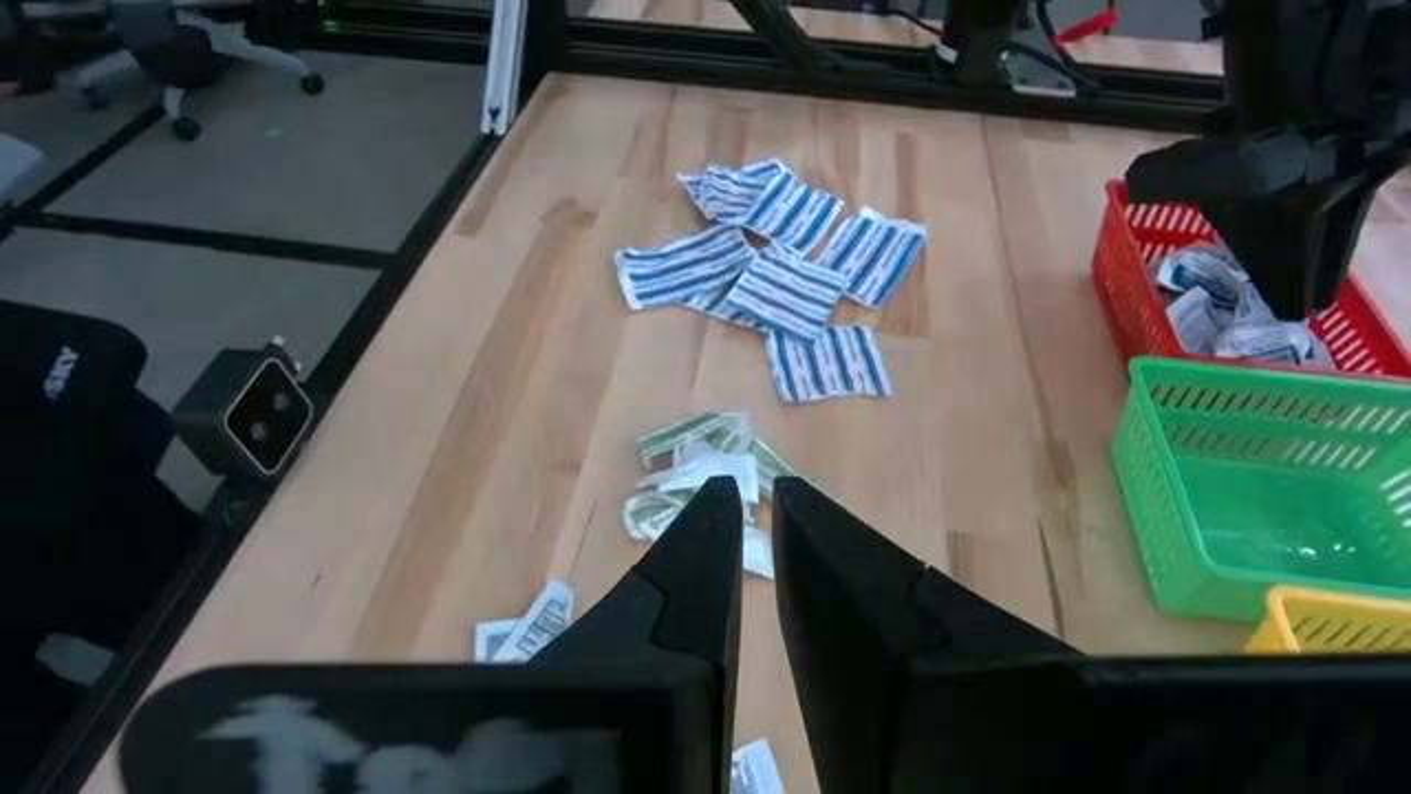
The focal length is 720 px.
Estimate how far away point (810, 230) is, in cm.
47.9
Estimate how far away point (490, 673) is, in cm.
3.5
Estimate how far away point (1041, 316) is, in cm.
43.3
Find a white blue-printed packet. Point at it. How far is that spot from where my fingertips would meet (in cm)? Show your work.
Where the fingertips would meet: pixel (773, 512), depth ≈ 10.9 cm
White blue-printed packet: pixel (825, 367), depth ≈ 39.9 cm
Forward = object depth - fingertip depth = 39.9 - 10.9 = 29.0 cm
Right of the fingertips ≈ 5.7 cm
Down from the fingertips ≈ -3.1 cm
Distance = √(forward² + right² + down²) = √(29.0² + 5.7² + (-3.1)²) = 29.7 cm
